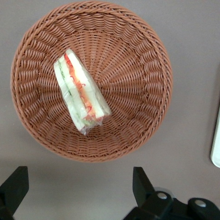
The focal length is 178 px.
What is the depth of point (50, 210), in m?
0.476
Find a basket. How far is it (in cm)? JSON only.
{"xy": [126, 87], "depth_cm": 36.0}
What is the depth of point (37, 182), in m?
0.448
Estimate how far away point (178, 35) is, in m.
0.342
